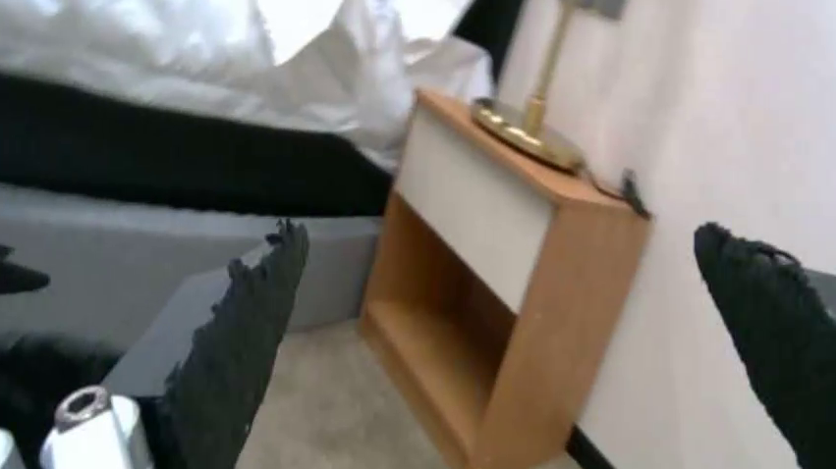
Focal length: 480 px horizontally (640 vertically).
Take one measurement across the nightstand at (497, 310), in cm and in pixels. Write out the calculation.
True span ≈ 49.5 cm
Edge pixels: (374, 266), (604, 349)
Span in pixels = √((604 − 374)² + (349 − 266)²) = 245 px
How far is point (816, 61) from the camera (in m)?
0.78
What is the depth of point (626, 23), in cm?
102.1
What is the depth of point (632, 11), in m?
1.01
